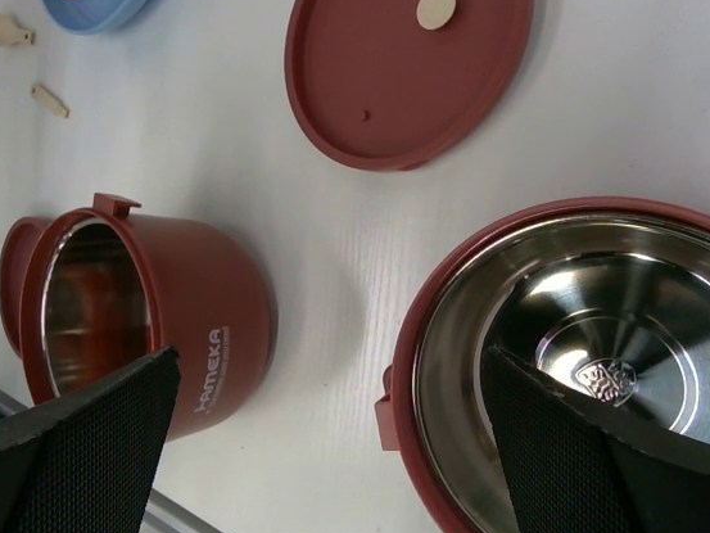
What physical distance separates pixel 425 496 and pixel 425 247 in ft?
0.41

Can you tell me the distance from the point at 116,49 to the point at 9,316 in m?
0.30

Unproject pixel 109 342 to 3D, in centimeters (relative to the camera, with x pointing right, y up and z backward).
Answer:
(-17.5, -5.4, -35.0)

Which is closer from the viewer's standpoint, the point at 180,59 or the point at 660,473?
the point at 660,473

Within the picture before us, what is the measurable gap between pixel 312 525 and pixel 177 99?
31.6 cm

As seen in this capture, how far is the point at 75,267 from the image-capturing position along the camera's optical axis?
1.059 feet

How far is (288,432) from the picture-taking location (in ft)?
1.04

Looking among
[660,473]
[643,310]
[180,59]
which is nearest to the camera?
[660,473]

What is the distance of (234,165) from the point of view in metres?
0.35

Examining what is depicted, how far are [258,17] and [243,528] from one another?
1.141ft

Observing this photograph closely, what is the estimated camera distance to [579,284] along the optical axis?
217mm

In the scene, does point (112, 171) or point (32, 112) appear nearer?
point (112, 171)

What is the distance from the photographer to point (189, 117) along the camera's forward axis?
0.37 m

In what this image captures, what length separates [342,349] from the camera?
297 millimetres

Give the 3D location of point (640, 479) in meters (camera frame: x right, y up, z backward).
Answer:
(0.042, -0.031, -0.074)

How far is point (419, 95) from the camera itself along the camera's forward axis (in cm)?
26.8

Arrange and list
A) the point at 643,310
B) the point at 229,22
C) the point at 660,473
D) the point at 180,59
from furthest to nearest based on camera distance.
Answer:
the point at 180,59
the point at 229,22
the point at 643,310
the point at 660,473

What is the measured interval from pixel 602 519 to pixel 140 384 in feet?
0.33

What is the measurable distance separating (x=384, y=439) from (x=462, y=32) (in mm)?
199

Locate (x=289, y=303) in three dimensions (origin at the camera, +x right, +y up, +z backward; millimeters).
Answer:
(-42, -24, -319)

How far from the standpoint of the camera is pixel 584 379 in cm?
21.9

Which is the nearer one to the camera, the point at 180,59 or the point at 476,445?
the point at 476,445

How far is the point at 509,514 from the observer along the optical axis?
0.673 ft
